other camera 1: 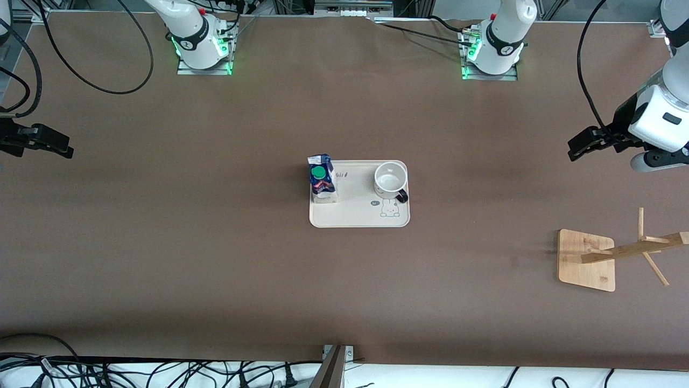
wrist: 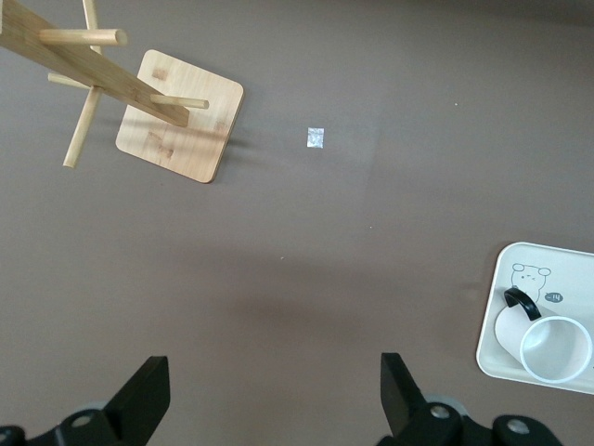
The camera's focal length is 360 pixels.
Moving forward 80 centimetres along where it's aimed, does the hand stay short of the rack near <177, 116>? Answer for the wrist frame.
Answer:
Nope
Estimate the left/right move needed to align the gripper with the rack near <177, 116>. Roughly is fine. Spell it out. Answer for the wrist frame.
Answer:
Left by sixteen centimetres
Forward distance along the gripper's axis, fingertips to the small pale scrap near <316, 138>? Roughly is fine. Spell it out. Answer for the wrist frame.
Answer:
Forty centimetres
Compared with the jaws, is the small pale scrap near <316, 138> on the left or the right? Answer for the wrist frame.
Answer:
Right
